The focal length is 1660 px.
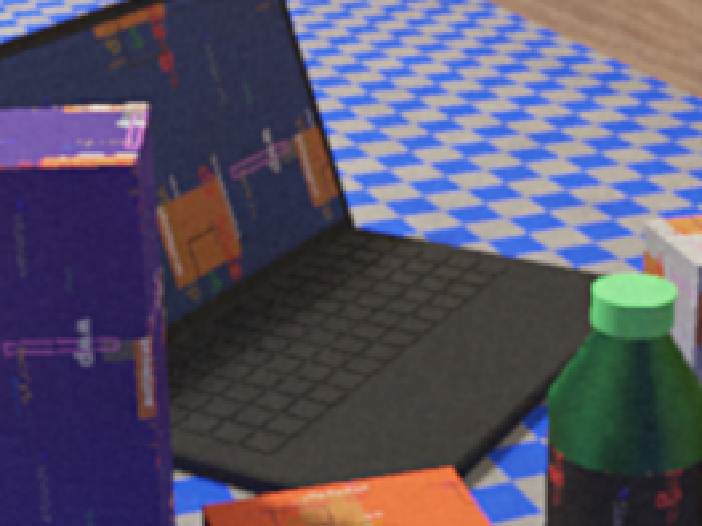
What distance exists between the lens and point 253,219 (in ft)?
3.208

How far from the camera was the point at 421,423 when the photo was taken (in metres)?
0.812

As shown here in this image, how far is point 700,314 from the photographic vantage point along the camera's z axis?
2.799ft

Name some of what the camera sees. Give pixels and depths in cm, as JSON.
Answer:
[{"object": "box", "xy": [65, 375], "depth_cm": 61.6}, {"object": "bottle", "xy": [626, 490], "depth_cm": 61.1}]

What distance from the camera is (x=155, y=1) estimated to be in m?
0.929

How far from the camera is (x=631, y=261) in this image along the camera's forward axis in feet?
3.383

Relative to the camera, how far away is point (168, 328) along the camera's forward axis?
905 millimetres

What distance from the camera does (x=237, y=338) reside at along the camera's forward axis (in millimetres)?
905
